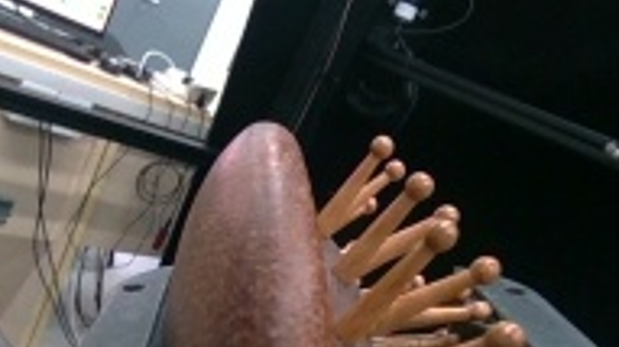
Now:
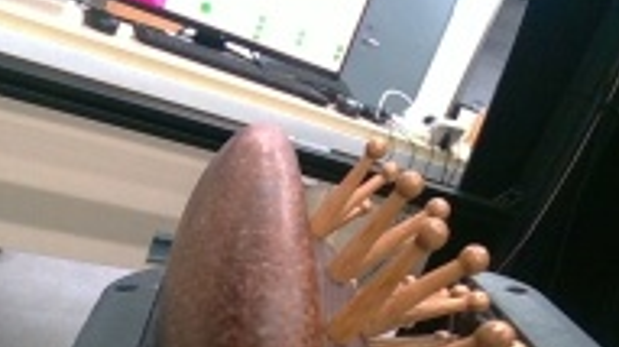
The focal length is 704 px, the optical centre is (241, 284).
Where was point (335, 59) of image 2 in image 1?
[99, 18]
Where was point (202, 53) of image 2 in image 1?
out of view
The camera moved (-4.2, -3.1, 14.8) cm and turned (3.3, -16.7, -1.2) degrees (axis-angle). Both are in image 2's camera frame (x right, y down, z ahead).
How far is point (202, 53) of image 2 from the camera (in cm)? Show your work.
Same point in image 1: out of view, so can't triangulate
Estimated depth ≈ 146.0 cm
